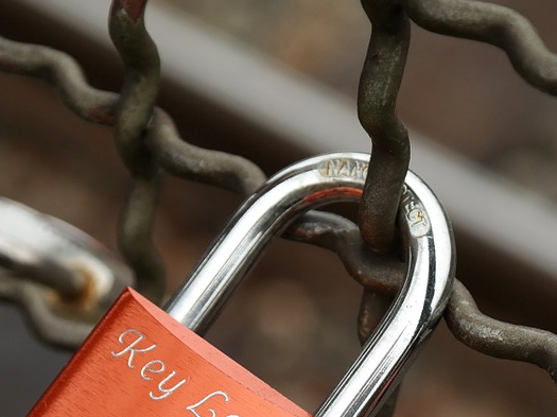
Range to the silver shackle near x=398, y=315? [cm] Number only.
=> 26.5
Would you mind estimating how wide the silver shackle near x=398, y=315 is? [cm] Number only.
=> 3.2
